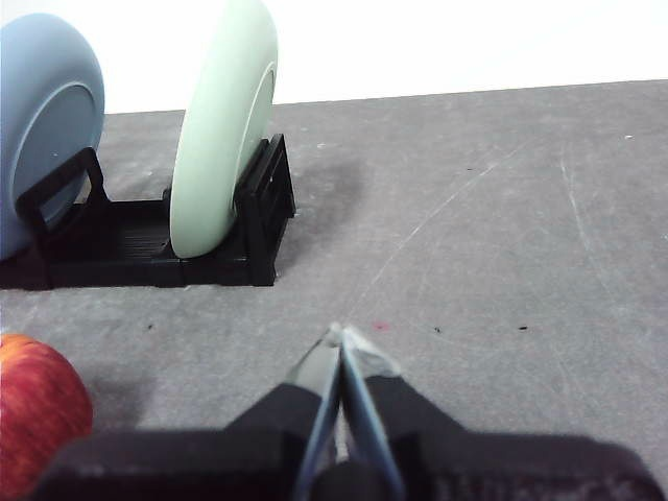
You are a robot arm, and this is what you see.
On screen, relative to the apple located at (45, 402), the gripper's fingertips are higher.
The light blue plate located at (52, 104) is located 320 mm from the end effector's fingertips.
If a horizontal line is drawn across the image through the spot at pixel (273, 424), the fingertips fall above it.
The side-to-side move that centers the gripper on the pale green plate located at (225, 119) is 68 mm to the left.
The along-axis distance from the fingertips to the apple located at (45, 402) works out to 58 mm.
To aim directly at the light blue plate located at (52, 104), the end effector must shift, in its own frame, up.
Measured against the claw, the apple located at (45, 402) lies left.
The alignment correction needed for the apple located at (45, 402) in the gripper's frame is 134 mm to the left and 69 mm down.
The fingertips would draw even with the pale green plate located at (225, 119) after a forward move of 170 mm.
